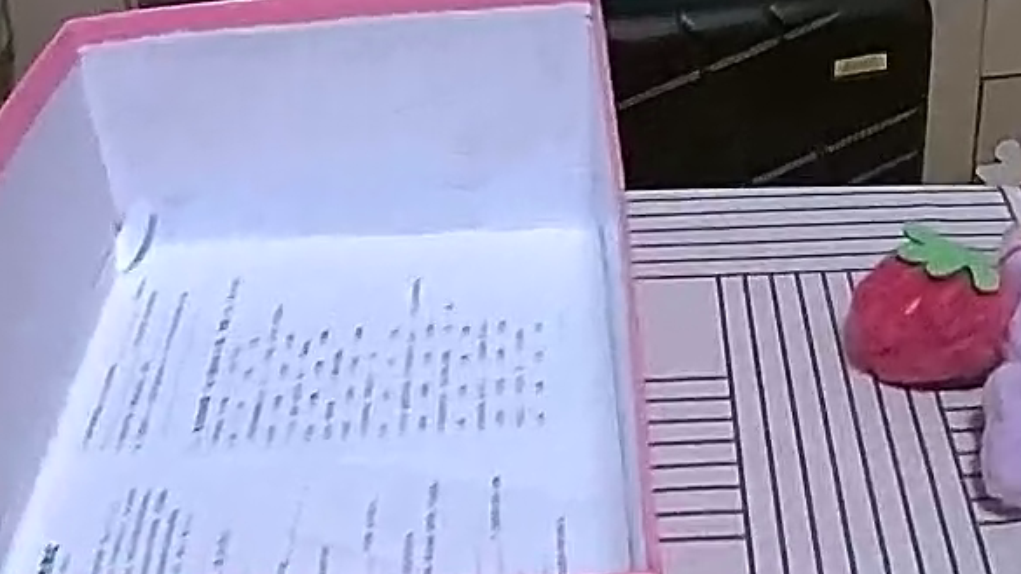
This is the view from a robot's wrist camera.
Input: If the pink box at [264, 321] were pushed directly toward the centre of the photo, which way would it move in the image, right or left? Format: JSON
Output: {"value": "right"}
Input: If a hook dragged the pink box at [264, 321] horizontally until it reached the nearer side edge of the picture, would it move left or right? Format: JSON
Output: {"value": "left"}
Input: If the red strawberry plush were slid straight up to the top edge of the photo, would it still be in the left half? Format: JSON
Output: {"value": "no"}
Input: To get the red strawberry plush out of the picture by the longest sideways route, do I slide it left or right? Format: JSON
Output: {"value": "left"}
